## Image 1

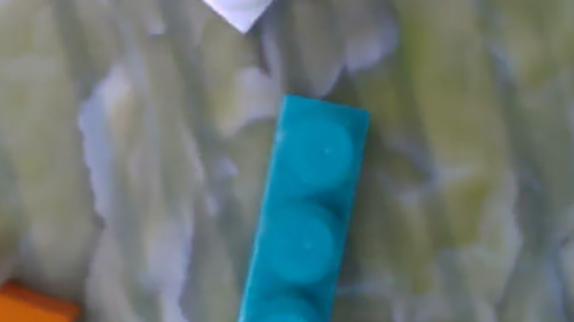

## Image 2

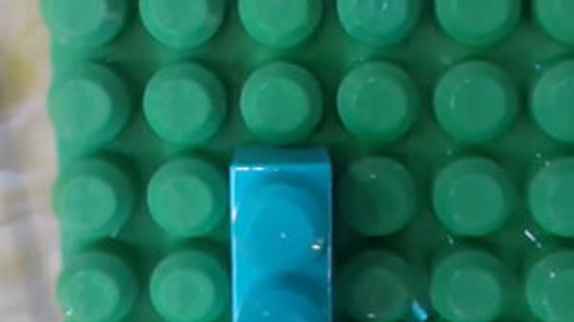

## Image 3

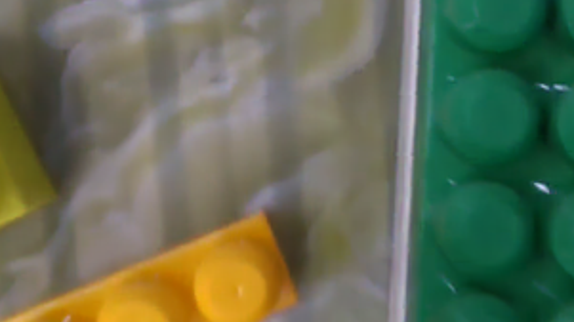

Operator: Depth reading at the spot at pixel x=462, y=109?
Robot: 9.4 in
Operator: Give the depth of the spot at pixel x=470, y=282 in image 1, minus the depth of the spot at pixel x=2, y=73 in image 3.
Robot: 2.2 in
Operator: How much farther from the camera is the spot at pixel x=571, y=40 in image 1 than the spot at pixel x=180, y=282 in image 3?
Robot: 2.6 in
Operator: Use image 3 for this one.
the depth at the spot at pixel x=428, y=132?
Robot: 10.0 in
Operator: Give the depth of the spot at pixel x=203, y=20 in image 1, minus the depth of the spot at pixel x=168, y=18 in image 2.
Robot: 2.6 in
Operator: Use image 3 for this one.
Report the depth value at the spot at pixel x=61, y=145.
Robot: 11.6 in
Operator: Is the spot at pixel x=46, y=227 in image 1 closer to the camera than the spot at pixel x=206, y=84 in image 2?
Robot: no
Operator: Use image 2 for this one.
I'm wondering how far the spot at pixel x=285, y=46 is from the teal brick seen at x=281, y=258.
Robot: 3.0 in
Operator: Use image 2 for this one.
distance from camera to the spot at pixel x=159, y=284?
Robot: 11.3 in
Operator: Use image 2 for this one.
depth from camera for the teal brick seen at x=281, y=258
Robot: 9.0 in
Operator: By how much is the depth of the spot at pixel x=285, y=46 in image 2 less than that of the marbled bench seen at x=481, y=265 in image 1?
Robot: 3.0 in
